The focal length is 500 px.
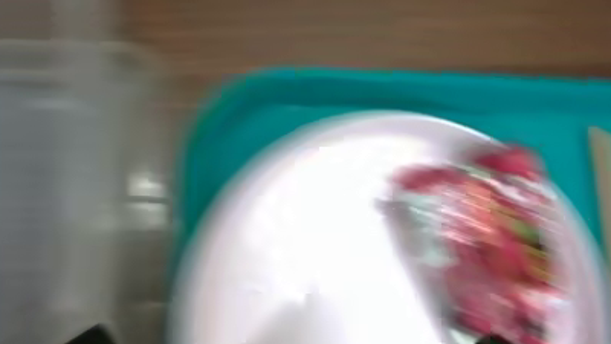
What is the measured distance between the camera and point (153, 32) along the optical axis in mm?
243

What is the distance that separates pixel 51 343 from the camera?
211 mm

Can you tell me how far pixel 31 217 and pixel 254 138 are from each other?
0.11m

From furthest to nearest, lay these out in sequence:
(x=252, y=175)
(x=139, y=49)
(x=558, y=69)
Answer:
1. (x=558, y=69)
2. (x=139, y=49)
3. (x=252, y=175)

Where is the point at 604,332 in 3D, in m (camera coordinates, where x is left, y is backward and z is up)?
(-0.134, -0.223, -0.072)

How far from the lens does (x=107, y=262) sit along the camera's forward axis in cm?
21.9

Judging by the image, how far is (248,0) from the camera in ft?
0.83

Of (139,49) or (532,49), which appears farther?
(532,49)

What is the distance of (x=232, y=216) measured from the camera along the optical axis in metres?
0.21

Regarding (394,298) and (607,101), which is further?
(607,101)

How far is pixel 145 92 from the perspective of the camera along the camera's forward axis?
0.762ft

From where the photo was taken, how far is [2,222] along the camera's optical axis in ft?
0.71

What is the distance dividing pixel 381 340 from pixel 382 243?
0.04 meters

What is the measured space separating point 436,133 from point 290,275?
0.09 m

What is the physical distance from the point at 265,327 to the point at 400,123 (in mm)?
109

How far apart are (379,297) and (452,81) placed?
109mm

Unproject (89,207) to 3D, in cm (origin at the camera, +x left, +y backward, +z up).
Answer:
(9.8, -22.2, -1.6)

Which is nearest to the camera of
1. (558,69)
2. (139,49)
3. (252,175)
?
(252,175)

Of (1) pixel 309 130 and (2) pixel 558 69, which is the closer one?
(1) pixel 309 130

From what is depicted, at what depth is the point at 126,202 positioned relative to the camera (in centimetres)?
22.4

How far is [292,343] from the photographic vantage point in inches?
8.61

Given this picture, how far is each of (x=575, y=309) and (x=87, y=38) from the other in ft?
0.85

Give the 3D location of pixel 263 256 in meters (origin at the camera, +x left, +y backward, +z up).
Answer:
(0.018, -0.215, -0.036)
